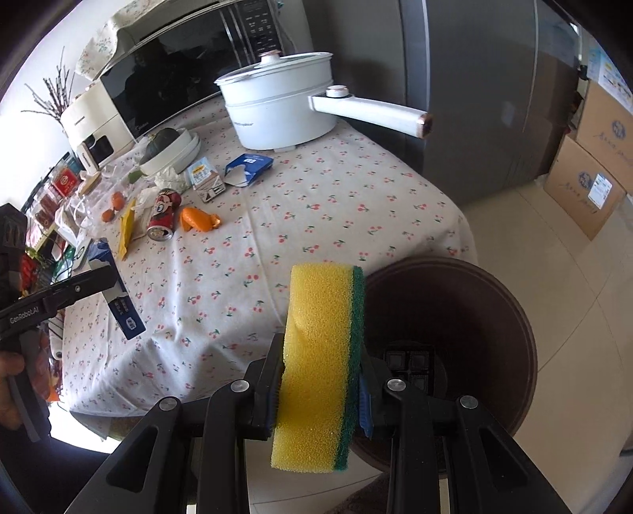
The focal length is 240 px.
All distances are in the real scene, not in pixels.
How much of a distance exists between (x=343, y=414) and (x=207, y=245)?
30.2 cm

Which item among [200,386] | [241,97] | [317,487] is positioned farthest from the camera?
[317,487]

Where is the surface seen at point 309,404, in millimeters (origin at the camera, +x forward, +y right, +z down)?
(83, -3, 48)

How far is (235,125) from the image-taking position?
0.41 metres

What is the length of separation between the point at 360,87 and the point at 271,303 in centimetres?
62.2

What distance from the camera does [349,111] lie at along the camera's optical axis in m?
0.31

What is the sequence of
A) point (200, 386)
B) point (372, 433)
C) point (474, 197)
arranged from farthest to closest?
point (474, 197), point (200, 386), point (372, 433)

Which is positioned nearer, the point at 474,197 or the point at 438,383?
the point at 438,383

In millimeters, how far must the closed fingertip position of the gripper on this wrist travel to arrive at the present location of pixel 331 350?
39

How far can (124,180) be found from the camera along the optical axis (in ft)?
1.64

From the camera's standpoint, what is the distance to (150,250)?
0.36 metres

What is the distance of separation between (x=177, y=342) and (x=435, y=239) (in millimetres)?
331

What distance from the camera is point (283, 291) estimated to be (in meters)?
0.25

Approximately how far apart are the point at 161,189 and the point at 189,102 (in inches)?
10.92

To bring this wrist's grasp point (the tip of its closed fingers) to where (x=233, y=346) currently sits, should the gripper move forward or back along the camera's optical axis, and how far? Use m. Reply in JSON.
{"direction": "forward", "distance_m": 0.124}

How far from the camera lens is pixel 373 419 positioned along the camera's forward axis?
6.5 centimetres

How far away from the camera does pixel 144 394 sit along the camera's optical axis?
0.27m

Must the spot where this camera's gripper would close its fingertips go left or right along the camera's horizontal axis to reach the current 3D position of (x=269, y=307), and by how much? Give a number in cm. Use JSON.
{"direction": "left", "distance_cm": 5.1}

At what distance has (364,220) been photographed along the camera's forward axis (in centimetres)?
29.0

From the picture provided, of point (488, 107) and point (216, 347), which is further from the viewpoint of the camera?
point (488, 107)

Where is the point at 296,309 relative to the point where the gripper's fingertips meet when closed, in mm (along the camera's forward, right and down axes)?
(-29, -10, -24)

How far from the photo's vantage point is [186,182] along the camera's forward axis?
398mm

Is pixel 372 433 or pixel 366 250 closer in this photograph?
pixel 372 433

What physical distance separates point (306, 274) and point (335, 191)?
0.26 metres

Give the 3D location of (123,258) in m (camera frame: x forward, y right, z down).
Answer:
(0.367, -0.383, -0.039)

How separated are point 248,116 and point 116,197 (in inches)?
17.97

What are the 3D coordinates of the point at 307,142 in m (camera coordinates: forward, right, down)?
(0.435, -0.022, -0.273)
